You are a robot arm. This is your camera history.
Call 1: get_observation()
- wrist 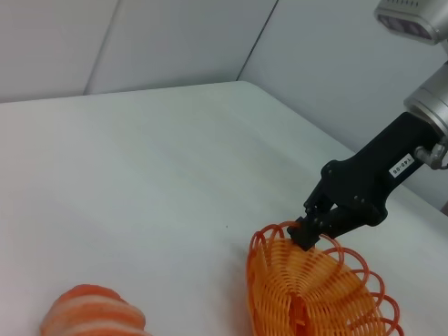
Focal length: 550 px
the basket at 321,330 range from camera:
42 cm
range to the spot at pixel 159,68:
70 cm
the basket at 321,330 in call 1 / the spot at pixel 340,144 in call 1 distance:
48 cm
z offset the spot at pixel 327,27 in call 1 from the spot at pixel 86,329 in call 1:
54 cm
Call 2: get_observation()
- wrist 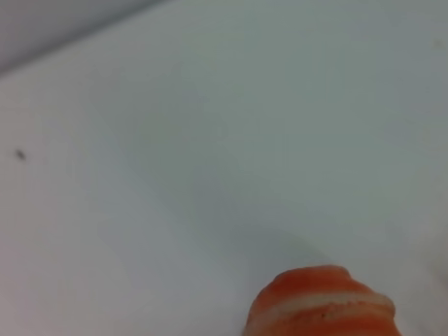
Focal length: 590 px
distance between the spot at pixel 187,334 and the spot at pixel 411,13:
29 cm
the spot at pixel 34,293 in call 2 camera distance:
26 cm
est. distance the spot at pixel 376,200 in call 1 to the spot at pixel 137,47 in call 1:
34 cm
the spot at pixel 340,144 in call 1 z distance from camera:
86 cm
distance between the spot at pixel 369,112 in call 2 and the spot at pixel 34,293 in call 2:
21 cm
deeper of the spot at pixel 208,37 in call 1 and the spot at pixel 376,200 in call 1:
the spot at pixel 208,37 in call 1
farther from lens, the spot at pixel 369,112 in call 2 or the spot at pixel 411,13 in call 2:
the spot at pixel 411,13 in call 2
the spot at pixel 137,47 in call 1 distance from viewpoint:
63 cm
